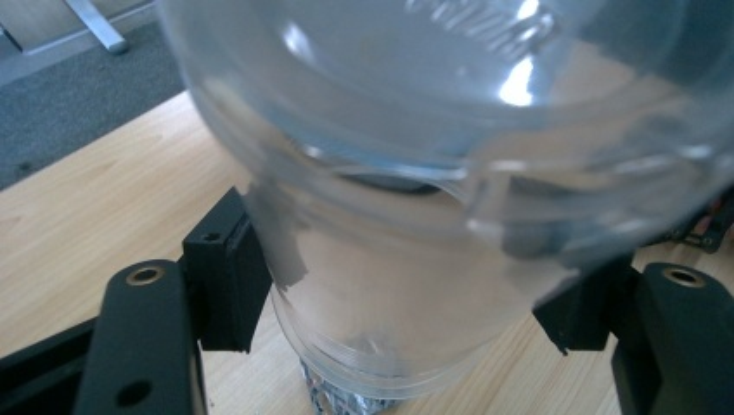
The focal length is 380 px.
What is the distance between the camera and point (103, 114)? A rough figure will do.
1216 mm.

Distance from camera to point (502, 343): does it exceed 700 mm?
No.

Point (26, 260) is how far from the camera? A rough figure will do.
325 mm.

